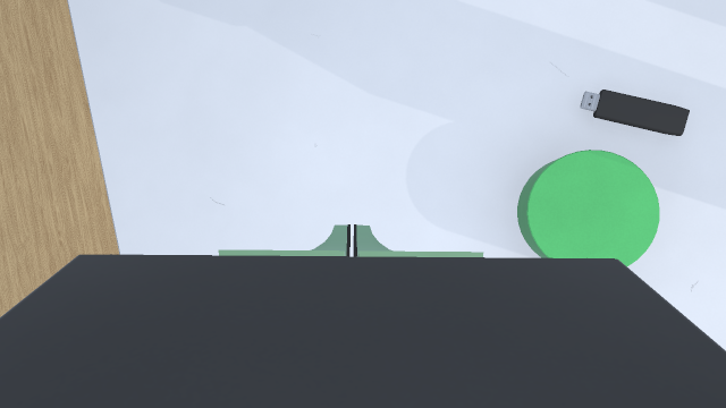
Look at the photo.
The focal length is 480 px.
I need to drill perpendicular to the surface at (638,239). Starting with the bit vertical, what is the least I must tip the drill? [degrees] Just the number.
0
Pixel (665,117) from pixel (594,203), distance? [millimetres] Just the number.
58
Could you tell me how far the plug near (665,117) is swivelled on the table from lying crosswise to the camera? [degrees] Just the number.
16
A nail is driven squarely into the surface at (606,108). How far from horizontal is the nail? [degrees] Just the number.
90
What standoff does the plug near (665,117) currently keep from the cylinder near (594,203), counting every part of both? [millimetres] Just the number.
19
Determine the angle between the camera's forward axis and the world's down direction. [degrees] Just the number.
8
